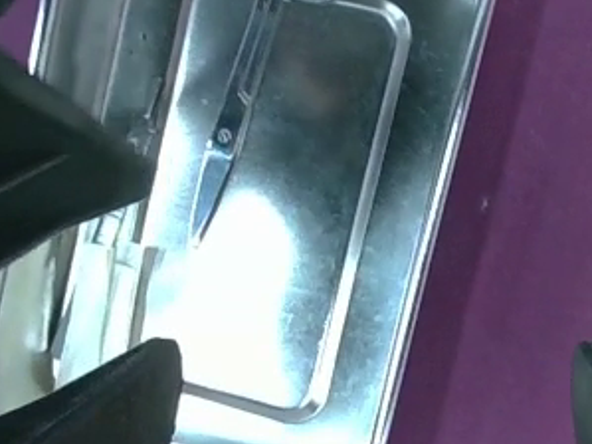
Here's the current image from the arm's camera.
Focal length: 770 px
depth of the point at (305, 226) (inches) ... 12.5
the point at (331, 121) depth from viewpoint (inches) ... 12.3
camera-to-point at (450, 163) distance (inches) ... 10.5
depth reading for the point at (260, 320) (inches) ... 12.7
